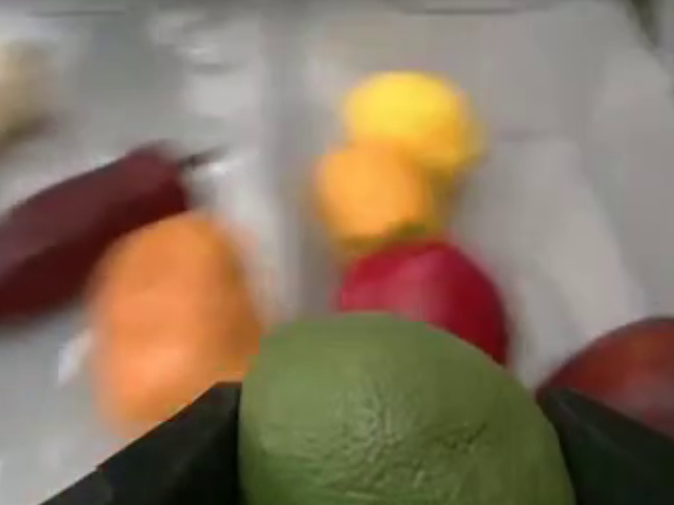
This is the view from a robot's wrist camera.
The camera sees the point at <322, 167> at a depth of 28.7 cm.
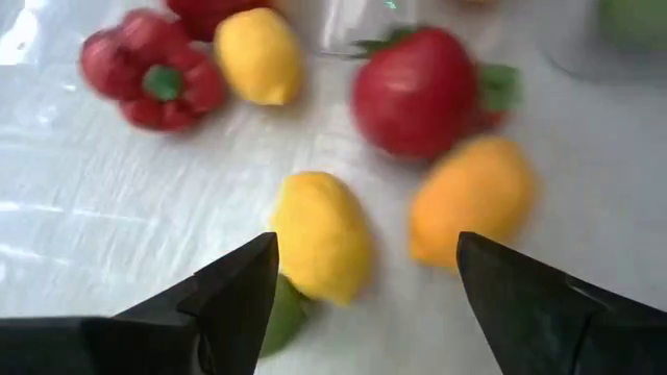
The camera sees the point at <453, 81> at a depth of 15.3 cm.
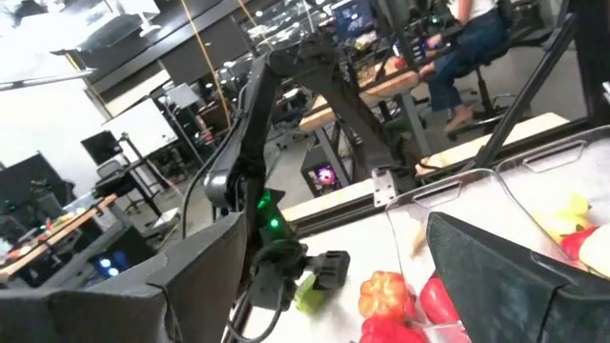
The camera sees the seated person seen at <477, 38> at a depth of 205.4 cm.
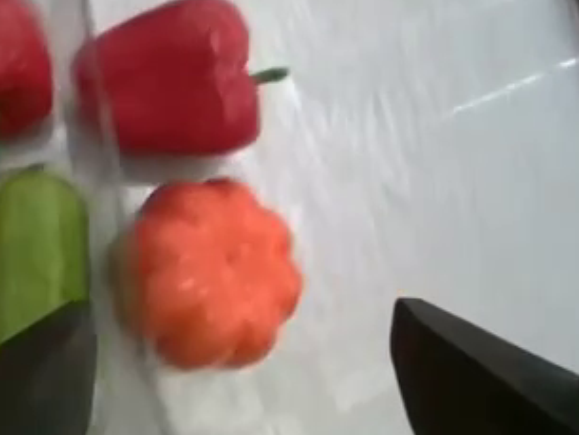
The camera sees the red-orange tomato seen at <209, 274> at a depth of 23.0 cm.
